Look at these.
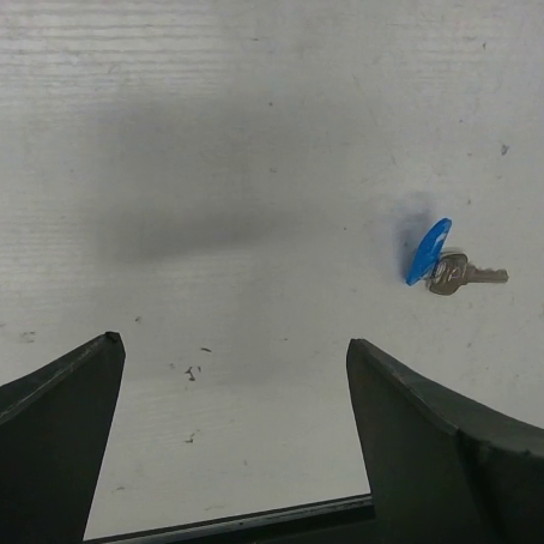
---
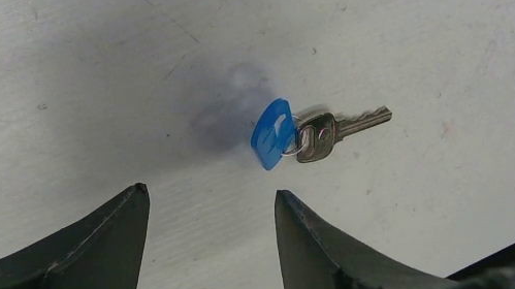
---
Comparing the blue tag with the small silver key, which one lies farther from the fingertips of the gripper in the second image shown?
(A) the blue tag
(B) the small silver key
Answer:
B
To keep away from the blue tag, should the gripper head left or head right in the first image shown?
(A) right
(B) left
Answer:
B
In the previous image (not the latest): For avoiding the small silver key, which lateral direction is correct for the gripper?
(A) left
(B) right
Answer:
A
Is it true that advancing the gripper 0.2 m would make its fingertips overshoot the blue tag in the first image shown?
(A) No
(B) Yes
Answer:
B
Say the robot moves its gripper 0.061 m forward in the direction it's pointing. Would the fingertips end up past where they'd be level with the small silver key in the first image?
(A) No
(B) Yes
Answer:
A
